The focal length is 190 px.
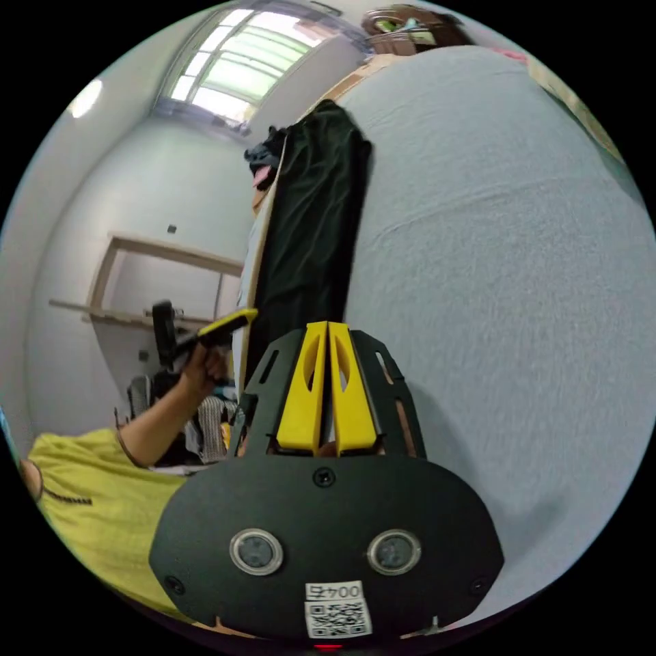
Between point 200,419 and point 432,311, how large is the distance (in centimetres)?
203.4

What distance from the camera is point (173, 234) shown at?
2.320m

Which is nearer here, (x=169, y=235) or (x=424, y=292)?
(x=424, y=292)

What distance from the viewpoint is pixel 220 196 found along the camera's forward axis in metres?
2.717

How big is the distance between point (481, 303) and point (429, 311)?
7.3cm

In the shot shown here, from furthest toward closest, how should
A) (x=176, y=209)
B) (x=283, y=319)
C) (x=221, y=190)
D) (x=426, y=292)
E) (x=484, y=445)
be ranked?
(x=221, y=190) → (x=176, y=209) → (x=283, y=319) → (x=426, y=292) → (x=484, y=445)

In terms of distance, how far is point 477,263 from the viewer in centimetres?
18.5

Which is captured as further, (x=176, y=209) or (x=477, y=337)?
(x=176, y=209)

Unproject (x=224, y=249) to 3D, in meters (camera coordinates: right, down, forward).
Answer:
(-1.888, -1.551, 2.975)

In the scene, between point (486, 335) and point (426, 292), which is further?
point (426, 292)

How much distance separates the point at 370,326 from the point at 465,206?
0.225 meters

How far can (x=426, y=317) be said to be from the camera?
24.9 centimetres

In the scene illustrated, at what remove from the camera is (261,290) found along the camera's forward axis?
24.77 inches

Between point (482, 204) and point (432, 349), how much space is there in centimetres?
18.9

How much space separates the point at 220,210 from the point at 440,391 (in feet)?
13.460

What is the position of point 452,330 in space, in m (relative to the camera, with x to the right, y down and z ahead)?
(0.158, -0.007, 0.218)

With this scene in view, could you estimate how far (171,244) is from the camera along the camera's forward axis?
2.298m

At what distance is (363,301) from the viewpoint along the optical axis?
34.2 centimetres

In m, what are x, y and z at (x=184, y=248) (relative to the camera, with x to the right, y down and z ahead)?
(-2.391, -1.436, 2.468)

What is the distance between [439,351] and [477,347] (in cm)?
5.0

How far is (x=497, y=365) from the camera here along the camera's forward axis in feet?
0.555

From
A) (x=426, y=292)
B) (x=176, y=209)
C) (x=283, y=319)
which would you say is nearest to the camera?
(x=426, y=292)

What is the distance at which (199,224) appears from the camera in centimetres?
258.8
